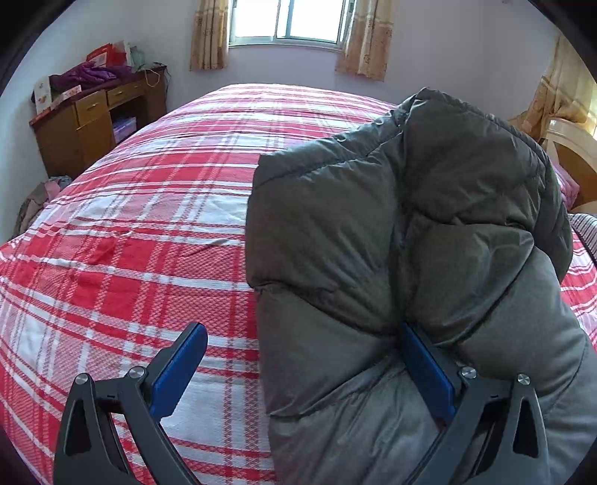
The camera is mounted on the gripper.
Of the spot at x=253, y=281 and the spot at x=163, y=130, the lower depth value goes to the spot at x=253, y=281.
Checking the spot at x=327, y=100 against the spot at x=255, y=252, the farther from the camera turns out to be the spot at x=327, y=100.
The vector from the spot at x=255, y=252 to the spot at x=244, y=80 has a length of 78.5 inches.
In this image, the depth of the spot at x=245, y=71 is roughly 53.5 inches.
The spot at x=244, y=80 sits 56.0 inches from the camera.
